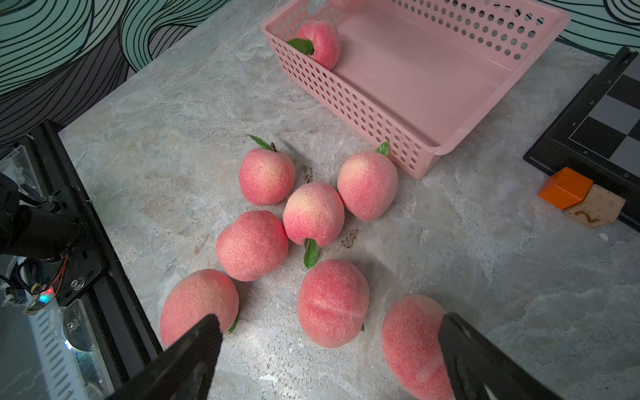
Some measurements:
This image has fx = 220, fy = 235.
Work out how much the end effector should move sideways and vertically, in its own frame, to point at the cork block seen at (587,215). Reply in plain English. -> The sideways and vertical offset from the gripper's axis to the cork block seen at (587,215) is 0.289 m to the right and 0.039 m down.
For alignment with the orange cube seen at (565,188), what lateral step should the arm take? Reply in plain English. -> Compared with the fingertips, the orange cube seen at (565,188) sits off to the side by 0.268 m to the right.
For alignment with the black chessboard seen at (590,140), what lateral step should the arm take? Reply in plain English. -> Compared with the fingertips, the black chessboard seen at (590,140) sits off to the side by 0.301 m to the right.
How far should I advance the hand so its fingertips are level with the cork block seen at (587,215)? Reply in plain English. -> The axial distance from the jaws to the cork block seen at (587,215) is 0.153 m.
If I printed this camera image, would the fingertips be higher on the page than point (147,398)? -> Yes.
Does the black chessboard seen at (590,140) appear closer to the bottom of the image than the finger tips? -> No.
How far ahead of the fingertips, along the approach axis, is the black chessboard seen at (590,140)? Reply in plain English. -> The along-axis distance from the fingertips to the black chessboard seen at (590,140) works out to 0.195 m.
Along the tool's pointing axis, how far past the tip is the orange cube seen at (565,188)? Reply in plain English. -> In the gripper's forward direction, the gap from the tips to the orange cube seen at (565,188) measures 0.168 m.
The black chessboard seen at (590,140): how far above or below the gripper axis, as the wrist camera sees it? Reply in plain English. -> In the end effector's frame, the black chessboard seen at (590,140)'s up/down displacement from the approach line is 0.029 m up.
